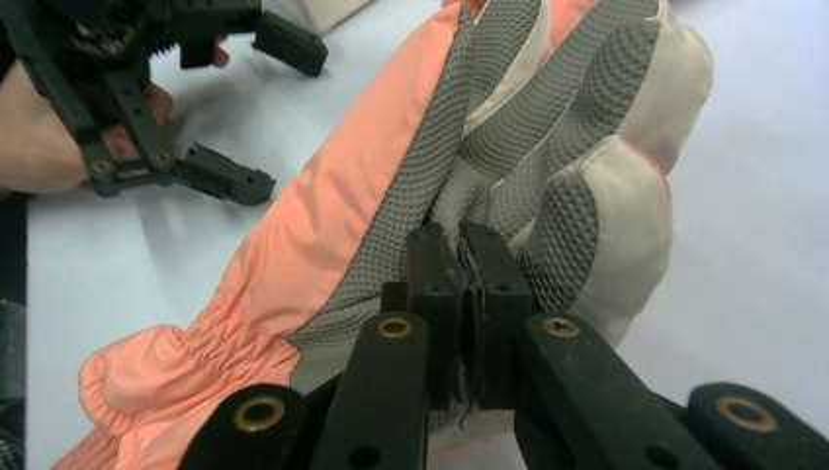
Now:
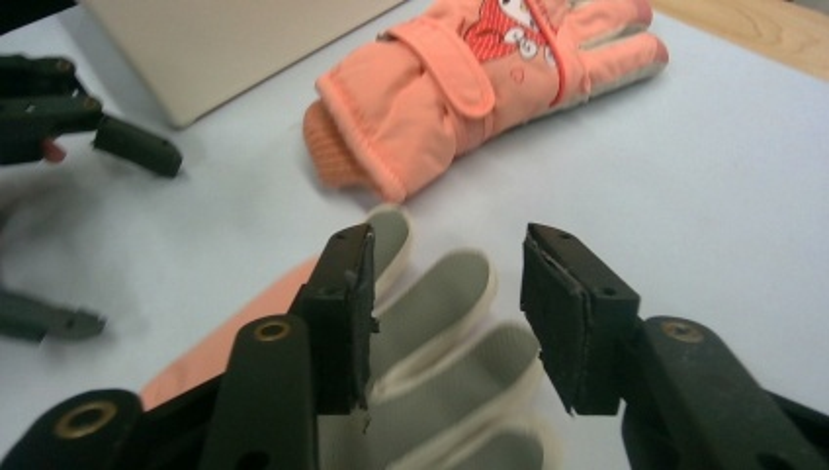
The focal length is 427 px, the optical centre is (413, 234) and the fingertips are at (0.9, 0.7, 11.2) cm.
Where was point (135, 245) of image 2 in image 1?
[289, 132]
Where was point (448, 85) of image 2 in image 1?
out of view
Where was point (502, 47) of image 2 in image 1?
out of view
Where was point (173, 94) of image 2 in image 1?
[315, 2]
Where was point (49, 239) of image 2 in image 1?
[219, 135]
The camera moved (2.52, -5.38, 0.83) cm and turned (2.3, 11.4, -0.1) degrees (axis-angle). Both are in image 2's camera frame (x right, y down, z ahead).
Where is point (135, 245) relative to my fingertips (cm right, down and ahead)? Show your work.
Same point in image 1: (289, 132)
Lens distortion: small
Corrected for the turn = (289, 132) rotated by (-2.3, -11.4, 0.1) degrees = (192, 142)
Shift in y = 142 − 245 = -103 px
Pixels from centre = 142 − 234 = -92 px
Depth = (focal length × move down − pixels from centre × move ahead) / shift = (427 × (-5.38) − (-92) × 0.83) / (-103) = (-2297.26 − (-76.36)) / (-103) = -2220.9 / (-103) = 21.6 cm
Right of the camera = (x − centre x) × depth / focal length = (135 − 413) × 21.6 / 427 = -14.1 cm
Down from the camera = (y − centre y) × depth / focal length = (245 − 234) × 21.6 / 427 = 0.6 cm
From the fingertips = (right, down, depth) − fingertips = (-14.1, 0.6, 21.6) − (0.9, 0.7, 11.2) = (-15.0, -0.1, 10.4) cm
Between the fingers? no
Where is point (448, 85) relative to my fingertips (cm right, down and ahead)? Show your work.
Same point in image 1: out of view, so can't triangulate
Estimated depth ≈ 19.1 cm
Right of the camera = (x − centre x) × depth / focal length = (448 − 413) × 19.1 / 427 = 1.6 cm
Down from the camera = (y − centre y) × depth / focal length = (85 − 234) × 19.1 / 427 = -6.7 cm
From the fingertips = (right, down, depth) − fingertips = (1.6, -6.7, 19.1) − (0.9, 0.7, 11.2) = (0.7, -7.4, 7.9) cm
Between the fingers? no
